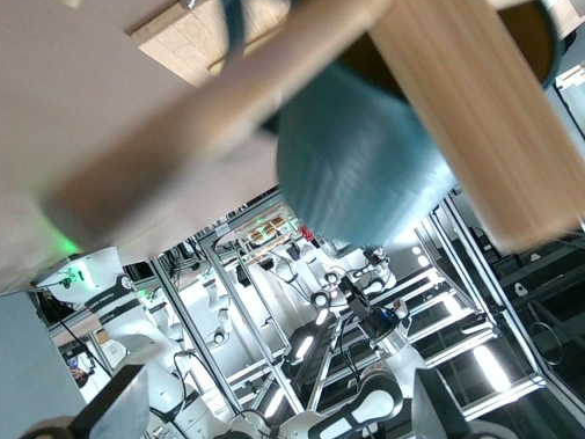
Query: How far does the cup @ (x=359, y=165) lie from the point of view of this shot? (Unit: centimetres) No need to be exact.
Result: 16 centimetres, roughly.
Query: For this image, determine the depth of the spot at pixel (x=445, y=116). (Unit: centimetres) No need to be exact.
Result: 9 centimetres or so.
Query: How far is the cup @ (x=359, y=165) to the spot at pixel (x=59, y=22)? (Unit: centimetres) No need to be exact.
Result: approx 35 centimetres
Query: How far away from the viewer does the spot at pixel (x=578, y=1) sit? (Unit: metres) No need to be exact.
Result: Estimated at 1.35 metres.
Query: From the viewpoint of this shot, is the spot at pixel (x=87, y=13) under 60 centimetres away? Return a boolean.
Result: true
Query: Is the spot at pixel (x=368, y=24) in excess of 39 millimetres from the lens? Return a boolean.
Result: true
